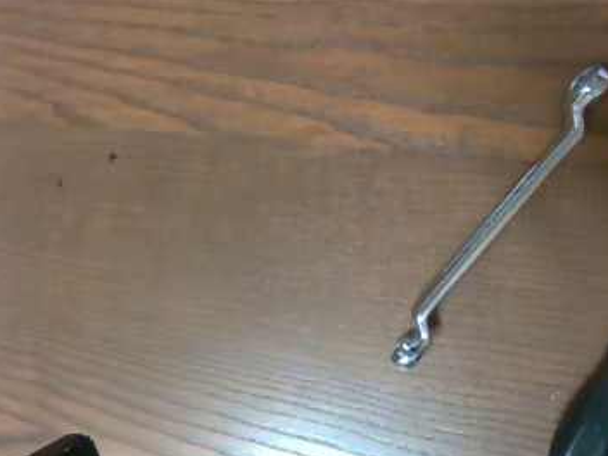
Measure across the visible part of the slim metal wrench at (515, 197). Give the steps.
Real size ≈ 17.0 cm
Opposite edges: (397, 367), (605, 68)
Size in the image = √((605 − 397)² + (367 − 68)²) = 364 px
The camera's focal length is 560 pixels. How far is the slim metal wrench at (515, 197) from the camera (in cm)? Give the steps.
Distance from the camera = focal length × real size / size in the image = 560 × 17.0 / 364 = 26.2 cm
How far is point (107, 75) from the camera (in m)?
0.326
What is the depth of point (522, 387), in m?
0.260
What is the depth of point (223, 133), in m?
0.305
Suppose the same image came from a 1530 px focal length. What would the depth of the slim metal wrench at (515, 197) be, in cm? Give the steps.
Distance from the camera = focal length × real size / size in the image = 1530 × 17.0 / 364 = 71.5 cm
